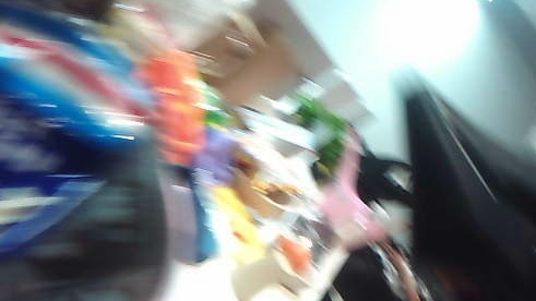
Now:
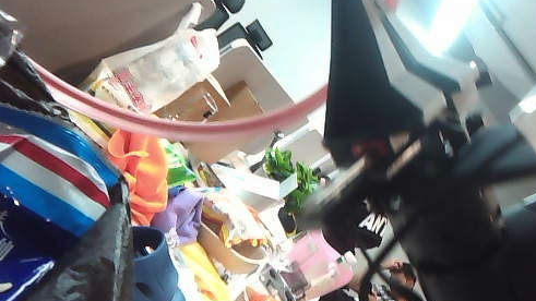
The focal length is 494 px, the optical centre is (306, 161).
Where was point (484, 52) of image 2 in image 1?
[528, 5]
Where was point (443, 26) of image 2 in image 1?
out of view
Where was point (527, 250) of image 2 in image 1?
moved
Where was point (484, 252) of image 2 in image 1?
moved
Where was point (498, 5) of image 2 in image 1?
out of view
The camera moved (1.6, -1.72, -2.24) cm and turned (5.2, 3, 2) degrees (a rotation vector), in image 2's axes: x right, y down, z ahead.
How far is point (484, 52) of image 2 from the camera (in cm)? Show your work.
Match in image 1: (528, 5)
Lens distortion: small
With the camera's turn undone = (528, 5) rotated by (-5.2, -3, -2) degrees = (488, 49)
Parallax in x = 488 − 484 = 4 px, too small to triangulate
Depth by eye ≈ 464.4 cm
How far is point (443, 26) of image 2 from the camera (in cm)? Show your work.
Match in image 1: out of view, so can't triangulate
Depth by eye ≈ 496.7 cm
